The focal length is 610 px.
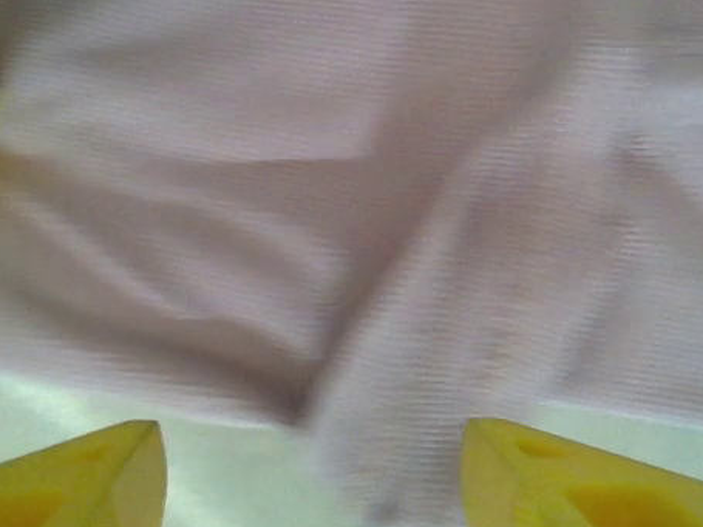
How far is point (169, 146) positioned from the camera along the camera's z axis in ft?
0.507

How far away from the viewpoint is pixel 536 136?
154mm

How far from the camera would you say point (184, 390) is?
155 mm

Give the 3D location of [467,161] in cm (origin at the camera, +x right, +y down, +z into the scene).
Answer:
(2.9, -2.6, 15.4)

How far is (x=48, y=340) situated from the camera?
6.10 inches

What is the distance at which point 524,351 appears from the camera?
0.155 metres

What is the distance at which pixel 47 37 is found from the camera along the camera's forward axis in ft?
0.506

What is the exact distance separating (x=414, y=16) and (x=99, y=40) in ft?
0.276

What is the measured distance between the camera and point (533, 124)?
154mm

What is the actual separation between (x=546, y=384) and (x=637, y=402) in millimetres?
22

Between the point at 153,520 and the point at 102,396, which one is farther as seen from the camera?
the point at 102,396

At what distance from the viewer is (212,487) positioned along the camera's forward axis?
156mm

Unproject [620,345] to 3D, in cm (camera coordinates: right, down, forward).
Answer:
(6.5, 2.0, 15.5)

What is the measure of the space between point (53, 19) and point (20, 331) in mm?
85

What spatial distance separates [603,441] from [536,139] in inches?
2.98

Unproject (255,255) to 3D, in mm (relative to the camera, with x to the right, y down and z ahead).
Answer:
(-25, -2, 155)

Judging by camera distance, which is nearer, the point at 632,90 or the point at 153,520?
the point at 153,520

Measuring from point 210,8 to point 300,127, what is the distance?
40 millimetres

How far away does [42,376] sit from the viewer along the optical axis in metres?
0.155

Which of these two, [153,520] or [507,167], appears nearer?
[153,520]

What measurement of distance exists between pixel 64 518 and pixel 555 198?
0.129 m
